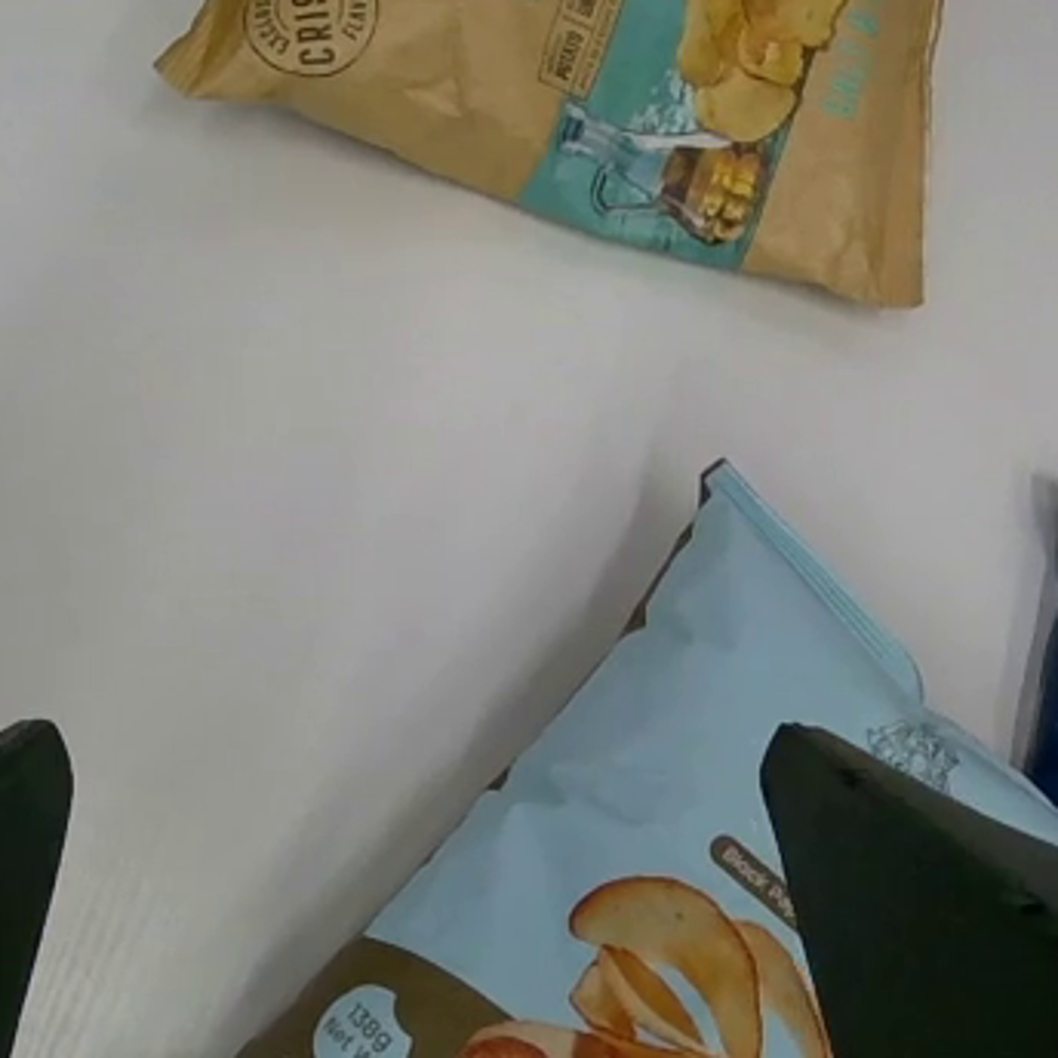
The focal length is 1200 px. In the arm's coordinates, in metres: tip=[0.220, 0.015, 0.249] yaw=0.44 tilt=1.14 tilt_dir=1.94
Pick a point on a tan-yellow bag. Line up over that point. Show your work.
Tan-yellow bag: pixel (604, 29)
Going straight down, the gripper lands at: (313, 872)
Gap right in the picture ≈ 0.085 m
Gap up in the picture ≈ 0.283 m
Picture right, in the arm's axes = (cos(yaw), sin(yaw)) = (cos(0.44), sin(0.44)) = (0.905, 0.426)
Picture up, in the arm's axes = (-sin(yaw), cos(yaw)) = (-0.426, 0.905)
Move = gap right × picture right + gap up × picture up = 0.085 × (0.905, 0.426) + 0.283 × (-0.426, 0.905) = (-0.044, 0.292) m
Target = tip + move = (0.220, 0.015) + (-0.044, 0.292) = (0.176, 0.307) m
Length of the move = √((-0.044)² + 0.292²) = 0.295 m
Lined up to begin with (within 0.02 m)? 0.295 ≥ 0.02, so no
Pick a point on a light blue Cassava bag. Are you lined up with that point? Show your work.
Light blue Cassava bag: pixel (684, 998)
Going straight down, the gripper lands at: (313, 872)
Gap right in the picture ≈ 0.093 m
Gap up in the picture ≈ -0.035 m
Picture right, in the arm's axes = (cos(yaw), sin(yaw)) = (cos(0.44), sin(0.44)) = (0.905, 0.426)
Picture up, in the arm's axes = (-sin(yaw), cos(yaw)) = (-0.426, 0.905)
Move = gap right × picture right + gap up × picture up = 0.093 × (0.905, 0.426) + (-0.035) × (-0.426, 0.905) = (0.099, 0.008) m
Target = tip + move = (0.220, 0.015) + (0.099, 0.008) = (0.319, 0.023) m
Length of the move = √(0.099² + 0.008²) = 0.099 m
Lined up (within 0.02 m)? 0.099 ≥ 0.02, so no
